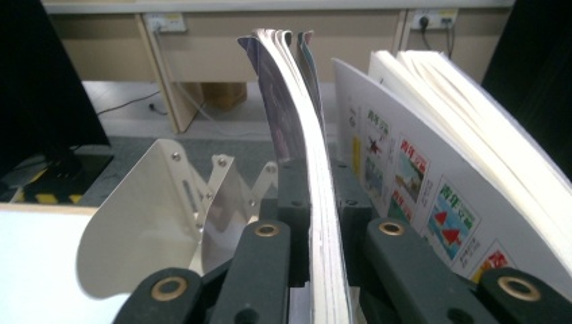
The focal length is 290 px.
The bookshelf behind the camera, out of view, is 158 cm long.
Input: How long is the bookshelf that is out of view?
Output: The bookshelf is 158 cm long.
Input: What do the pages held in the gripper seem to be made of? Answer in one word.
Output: Paper
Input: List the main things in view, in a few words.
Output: Gripper, books, bookend, desk, monitors, power outlets, cables
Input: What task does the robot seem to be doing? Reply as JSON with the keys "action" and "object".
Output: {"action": "grasping", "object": "book"}
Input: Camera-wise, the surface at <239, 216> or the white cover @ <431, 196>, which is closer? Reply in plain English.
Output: Looking at the surface at <239, 216> and the white cover @ <431, 196>, the camera sits closer to the white cover @ <431, 196>.
